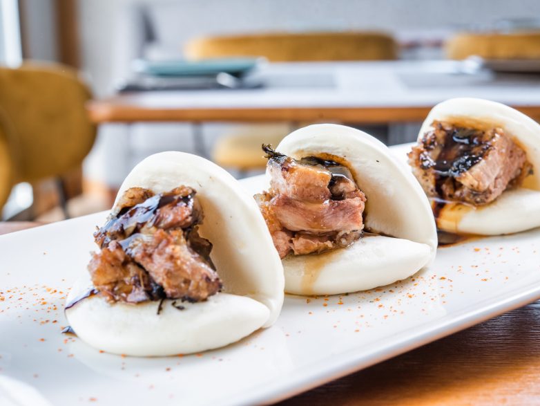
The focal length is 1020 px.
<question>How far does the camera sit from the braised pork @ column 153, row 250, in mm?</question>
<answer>444 mm</answer>
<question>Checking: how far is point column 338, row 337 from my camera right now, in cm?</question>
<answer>44.5 cm</answer>
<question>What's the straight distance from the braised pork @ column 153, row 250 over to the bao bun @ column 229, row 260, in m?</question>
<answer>0.038 m</answer>
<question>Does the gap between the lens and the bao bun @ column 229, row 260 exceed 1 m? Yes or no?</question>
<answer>No</answer>
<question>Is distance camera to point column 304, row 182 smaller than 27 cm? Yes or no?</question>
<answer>No</answer>
